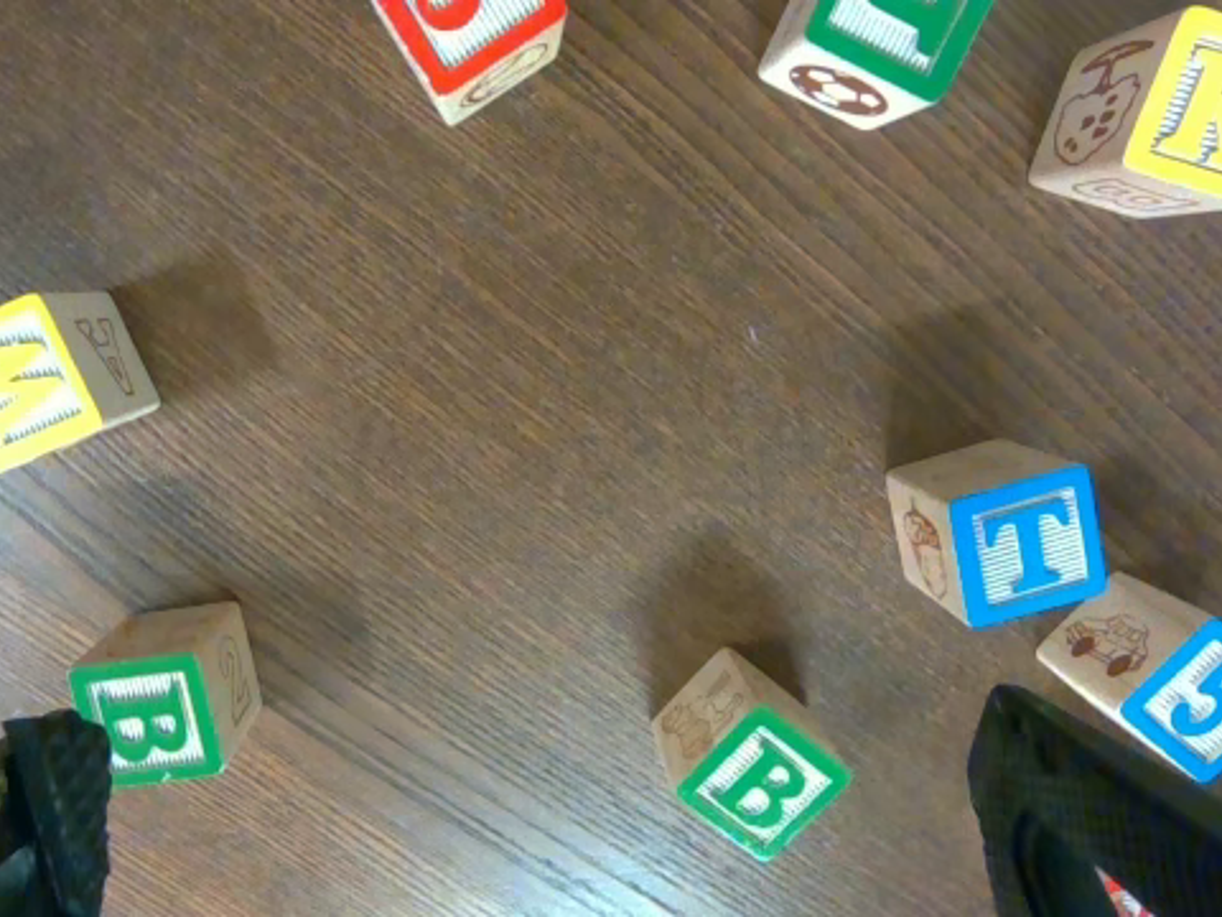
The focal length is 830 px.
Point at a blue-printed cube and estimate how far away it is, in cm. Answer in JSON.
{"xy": [991, 505], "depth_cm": 17.4}
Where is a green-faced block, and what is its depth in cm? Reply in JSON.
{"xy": [759, 775], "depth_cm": 18.7}
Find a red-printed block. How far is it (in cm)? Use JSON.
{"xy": [477, 42], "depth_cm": 15.6}
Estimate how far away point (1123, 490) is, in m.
0.21
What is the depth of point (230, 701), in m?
0.20
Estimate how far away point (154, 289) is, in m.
0.20
